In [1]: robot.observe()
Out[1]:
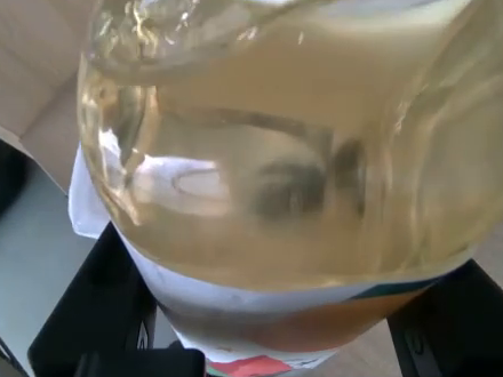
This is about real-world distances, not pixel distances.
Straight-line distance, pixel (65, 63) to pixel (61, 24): 71 mm.
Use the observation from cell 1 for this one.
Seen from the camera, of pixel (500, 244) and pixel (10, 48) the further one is pixel (10, 48).
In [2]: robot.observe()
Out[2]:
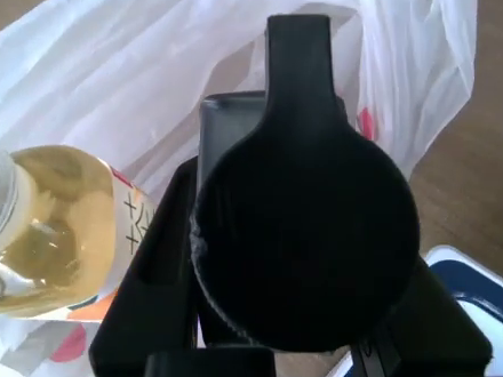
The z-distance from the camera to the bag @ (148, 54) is 226 mm.
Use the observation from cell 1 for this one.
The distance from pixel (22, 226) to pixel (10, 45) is 1351 mm.
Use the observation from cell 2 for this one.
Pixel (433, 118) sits 195 mm from the camera.
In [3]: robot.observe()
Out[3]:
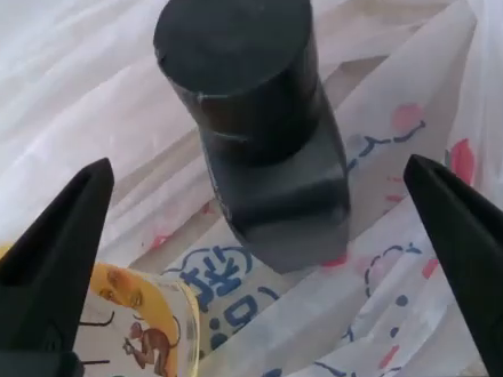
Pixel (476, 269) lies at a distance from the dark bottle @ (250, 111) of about 62 mm.
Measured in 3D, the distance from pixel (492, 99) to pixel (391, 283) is 83 mm.
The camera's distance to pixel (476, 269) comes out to 86 mm.
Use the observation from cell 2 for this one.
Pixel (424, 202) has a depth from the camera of 237 mm.
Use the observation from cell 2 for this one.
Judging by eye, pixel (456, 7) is 171 mm from the camera.
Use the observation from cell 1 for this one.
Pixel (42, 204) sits 1731 mm from the camera.
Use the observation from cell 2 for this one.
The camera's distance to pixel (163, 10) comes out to 215 mm.
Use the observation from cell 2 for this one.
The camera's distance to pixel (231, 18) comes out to 249 mm.
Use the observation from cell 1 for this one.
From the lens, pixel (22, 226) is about 1709 mm away.
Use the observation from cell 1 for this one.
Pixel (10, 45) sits 625 mm from the camera.
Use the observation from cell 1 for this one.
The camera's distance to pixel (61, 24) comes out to 667 mm.
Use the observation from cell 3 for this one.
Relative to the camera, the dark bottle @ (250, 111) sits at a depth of 80 mm.
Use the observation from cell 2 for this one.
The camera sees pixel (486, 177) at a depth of 234 mm.
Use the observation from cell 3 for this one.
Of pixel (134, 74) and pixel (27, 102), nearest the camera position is pixel (27, 102).
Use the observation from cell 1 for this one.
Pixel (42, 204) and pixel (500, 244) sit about 1861 mm from each other.
